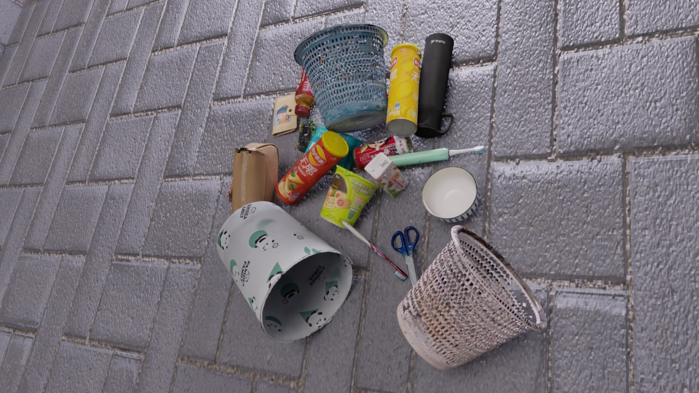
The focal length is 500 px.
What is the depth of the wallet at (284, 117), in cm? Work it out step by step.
Opposite edges: (284, 95), (284, 134)
Actual size across the line of sight ≈ 10.6 cm
Apparent size = 134 - 95 = 39 px
Depth = focal length * actual size / apparent size = 500 * 10.6 / 39 = 135.9 cm
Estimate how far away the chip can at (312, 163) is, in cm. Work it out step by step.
Opposite edges: (279, 199), (342, 137)
Actual size across the line of sight ≈ 21.0 cm
Apparent size = sqrt((342 - 279)^2 + (199 - 137)^2) = 88 px
Depth = focal length * actual size / apparent size = 500 * 21.0 / 88 = 119.3 cm
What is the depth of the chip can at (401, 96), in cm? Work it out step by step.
Opposite edges: (406, 43), (400, 136)
Actual size across the line of sight ≈ 21.1 cm
Apparent size = sqrt((406 - 400)^2 + (136 - 43)^2) = 93 px
Depth = focal length * actual size / apparent size = 500 * 21.1 / 93 = 113.4 cm
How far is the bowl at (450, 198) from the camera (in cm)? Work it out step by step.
Opposite edges: (421, 194), (478, 194)
Actual size across the line of sight ≈ 11.7 cm
Apparent size = 478 - 421 = 57 px
Depth = focal length * actual size / apparent size = 500 * 11.7 / 57 = 102.6 cm
